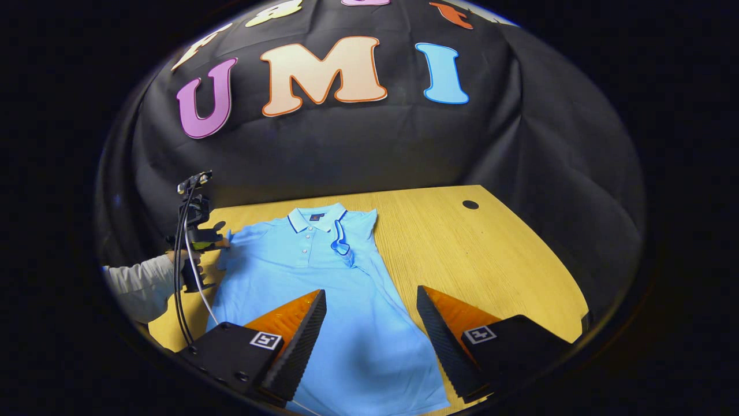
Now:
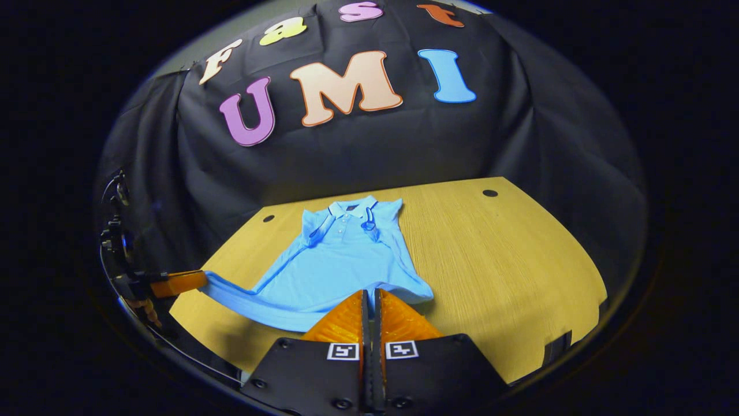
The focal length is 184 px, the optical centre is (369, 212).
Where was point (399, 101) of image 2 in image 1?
[383, 94]
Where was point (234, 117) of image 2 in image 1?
[188, 104]
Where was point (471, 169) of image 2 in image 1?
[449, 176]
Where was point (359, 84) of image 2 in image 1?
[340, 70]
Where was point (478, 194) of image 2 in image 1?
[458, 205]
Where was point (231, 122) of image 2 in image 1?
[185, 110]
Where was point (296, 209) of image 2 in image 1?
[250, 214]
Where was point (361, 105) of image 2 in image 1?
[337, 95]
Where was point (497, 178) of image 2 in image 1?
[475, 187]
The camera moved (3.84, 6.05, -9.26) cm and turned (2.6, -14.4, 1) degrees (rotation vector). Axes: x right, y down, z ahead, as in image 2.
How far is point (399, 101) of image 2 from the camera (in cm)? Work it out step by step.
Match in image 1: (383, 94)
Lens distortion: too large to triangulate
Estimated depth ≈ 51.5 cm
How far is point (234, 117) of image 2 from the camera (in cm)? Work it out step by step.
Match in image 1: (188, 104)
Lens distortion: too large to triangulate
Estimated depth ≈ 49.1 cm
